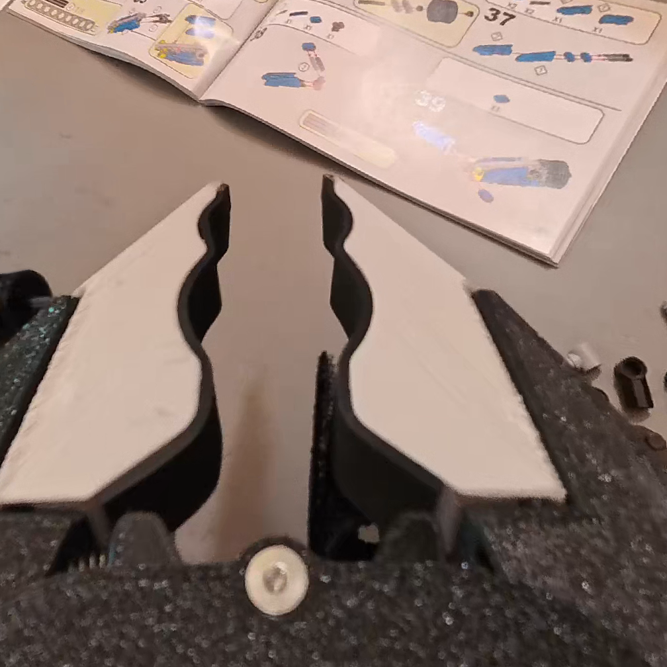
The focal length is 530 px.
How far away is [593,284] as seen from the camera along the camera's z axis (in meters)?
0.20

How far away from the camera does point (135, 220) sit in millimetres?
245

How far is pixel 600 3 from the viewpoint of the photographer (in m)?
0.22

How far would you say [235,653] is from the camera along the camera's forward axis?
0.05 metres

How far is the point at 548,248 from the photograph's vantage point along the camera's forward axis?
0.20 metres

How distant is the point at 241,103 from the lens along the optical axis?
233 mm

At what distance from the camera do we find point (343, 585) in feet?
0.19

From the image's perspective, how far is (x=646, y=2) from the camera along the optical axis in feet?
0.71

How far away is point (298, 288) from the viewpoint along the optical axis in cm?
22.1
